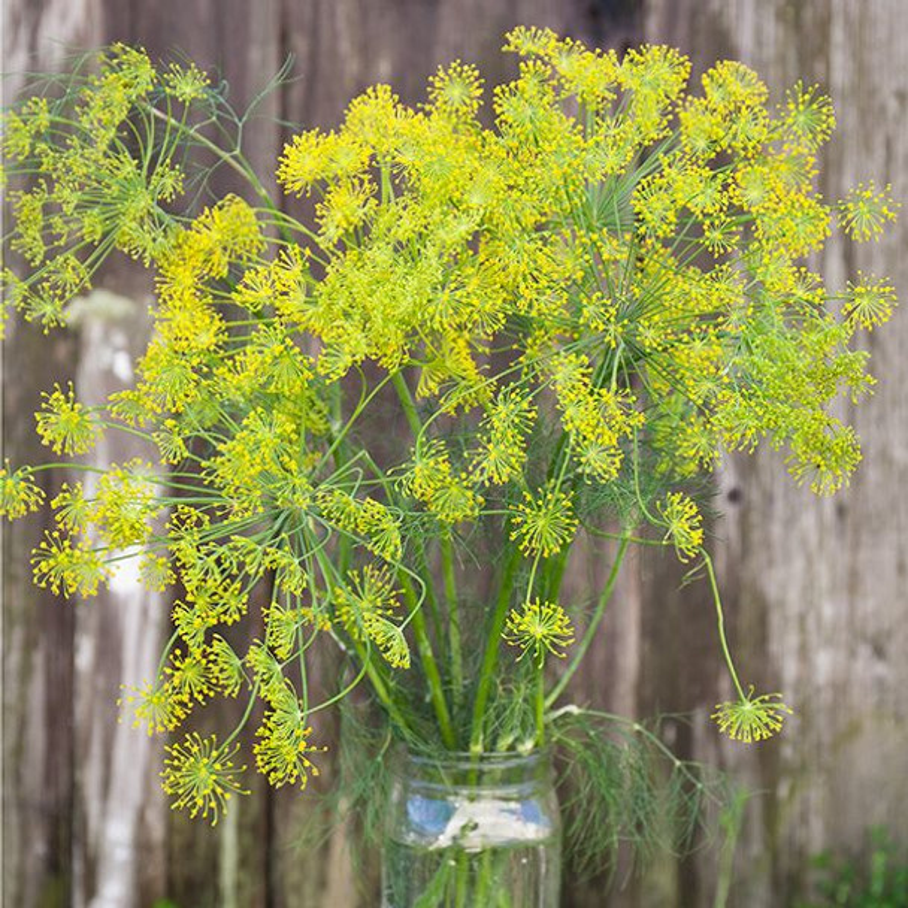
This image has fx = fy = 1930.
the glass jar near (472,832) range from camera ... 894 millimeters
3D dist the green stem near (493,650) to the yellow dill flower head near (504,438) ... 120 millimeters
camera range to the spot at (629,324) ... 830 millimeters
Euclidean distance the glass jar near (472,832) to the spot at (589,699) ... 230 millimeters
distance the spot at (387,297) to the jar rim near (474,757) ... 229 millimeters
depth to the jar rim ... 893 millimeters
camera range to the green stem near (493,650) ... 882 millimeters
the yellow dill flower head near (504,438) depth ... 811 millimeters
